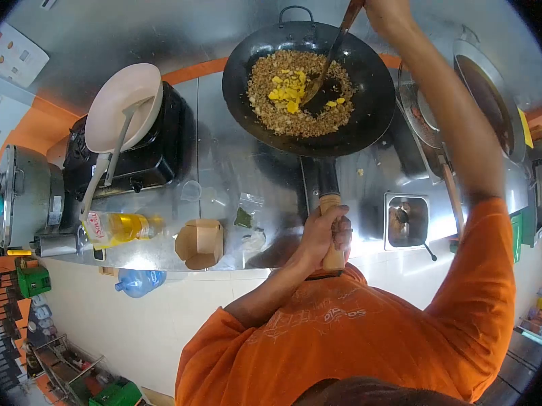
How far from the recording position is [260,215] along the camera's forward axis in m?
0.609

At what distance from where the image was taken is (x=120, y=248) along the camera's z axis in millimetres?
608

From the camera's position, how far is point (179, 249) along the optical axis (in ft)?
1.665

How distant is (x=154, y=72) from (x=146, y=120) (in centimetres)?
13.8

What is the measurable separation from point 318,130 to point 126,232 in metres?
0.609

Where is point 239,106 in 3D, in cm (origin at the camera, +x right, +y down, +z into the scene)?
(-6.8, -21.7, 42.5)

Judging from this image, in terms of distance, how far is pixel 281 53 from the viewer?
0.451m

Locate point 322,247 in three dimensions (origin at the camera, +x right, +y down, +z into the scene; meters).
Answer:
(0.080, 0.069, 0.311)

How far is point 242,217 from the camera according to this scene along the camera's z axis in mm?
607

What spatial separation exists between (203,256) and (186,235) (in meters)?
0.109

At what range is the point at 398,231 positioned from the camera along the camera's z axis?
55.7cm

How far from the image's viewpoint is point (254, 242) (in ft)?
1.886

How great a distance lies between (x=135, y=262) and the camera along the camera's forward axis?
0.624 m

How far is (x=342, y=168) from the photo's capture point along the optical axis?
65.8 centimetres

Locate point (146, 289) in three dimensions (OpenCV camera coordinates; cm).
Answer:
(-84.0, 58.9, 114.1)

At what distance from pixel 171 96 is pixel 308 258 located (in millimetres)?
628
